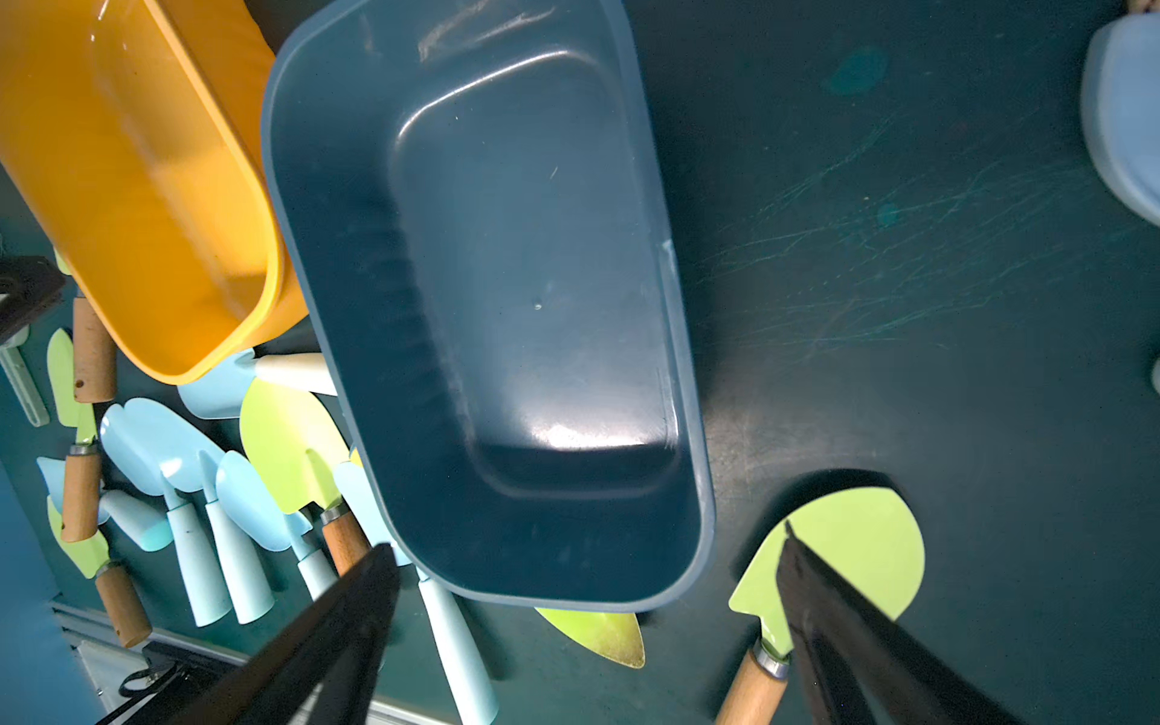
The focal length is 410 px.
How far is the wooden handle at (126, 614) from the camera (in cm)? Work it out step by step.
Actual size ≈ 8.4 cm
Edges: (105, 566), (139, 642)
Size in pixels = √((139 - 105)² + (642 - 566)²) = 83 px
Distance from the camera = focal length × actual size / size in pixels = 410 × 8.4 / 83 = 41.5 cm
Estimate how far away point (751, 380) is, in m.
0.200
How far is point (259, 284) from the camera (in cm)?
27.1
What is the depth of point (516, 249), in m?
0.216
